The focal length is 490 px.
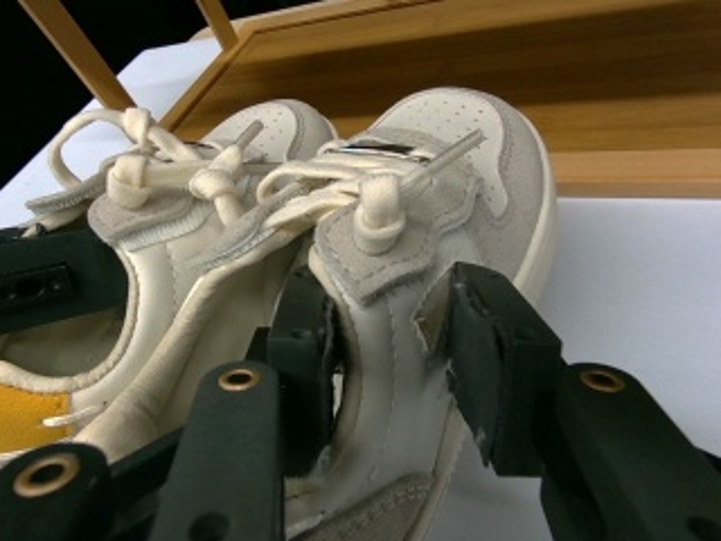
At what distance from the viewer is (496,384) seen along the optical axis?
0.238 ft

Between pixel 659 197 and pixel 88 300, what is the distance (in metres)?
0.214

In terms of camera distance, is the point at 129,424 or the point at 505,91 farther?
the point at 505,91

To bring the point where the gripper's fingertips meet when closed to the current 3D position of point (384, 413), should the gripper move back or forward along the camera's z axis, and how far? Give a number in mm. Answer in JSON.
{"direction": "back", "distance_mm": 25}

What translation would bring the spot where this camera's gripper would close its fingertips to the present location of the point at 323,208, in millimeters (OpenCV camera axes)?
(-15, -20, -7)

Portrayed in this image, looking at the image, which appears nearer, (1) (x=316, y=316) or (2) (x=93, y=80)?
(1) (x=316, y=316)

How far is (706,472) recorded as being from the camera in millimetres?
52

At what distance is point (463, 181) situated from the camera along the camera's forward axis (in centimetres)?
12.4

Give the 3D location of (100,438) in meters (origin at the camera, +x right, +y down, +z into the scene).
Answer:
(-0.048, 0.031, 0.089)

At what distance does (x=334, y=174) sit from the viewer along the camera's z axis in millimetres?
121

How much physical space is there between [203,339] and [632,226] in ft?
0.579

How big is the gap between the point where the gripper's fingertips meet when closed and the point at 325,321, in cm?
3.4

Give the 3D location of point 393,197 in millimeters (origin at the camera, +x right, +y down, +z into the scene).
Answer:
(6, -13, 89)

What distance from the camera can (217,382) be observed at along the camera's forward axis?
67 mm

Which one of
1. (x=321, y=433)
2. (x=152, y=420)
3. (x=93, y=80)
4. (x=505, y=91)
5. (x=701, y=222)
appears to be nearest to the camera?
(x=321, y=433)

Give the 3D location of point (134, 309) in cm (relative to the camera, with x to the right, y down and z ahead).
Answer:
(-4.9, 0.9, 10.5)

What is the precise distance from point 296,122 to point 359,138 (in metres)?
0.043

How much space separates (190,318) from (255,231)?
24 millimetres

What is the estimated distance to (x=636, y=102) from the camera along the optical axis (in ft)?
0.787

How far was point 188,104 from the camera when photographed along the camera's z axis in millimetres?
398

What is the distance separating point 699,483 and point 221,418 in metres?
0.053

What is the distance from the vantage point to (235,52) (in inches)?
17.23

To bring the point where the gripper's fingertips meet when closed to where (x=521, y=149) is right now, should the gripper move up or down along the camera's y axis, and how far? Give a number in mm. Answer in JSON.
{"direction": "up", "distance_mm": 42}

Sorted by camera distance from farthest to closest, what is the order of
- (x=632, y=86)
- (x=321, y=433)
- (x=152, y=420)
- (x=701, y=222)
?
(x=632, y=86), (x=701, y=222), (x=152, y=420), (x=321, y=433)

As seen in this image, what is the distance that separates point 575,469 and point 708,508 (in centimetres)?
1.8

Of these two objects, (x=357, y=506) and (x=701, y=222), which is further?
(x=701, y=222)

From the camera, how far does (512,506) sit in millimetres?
153
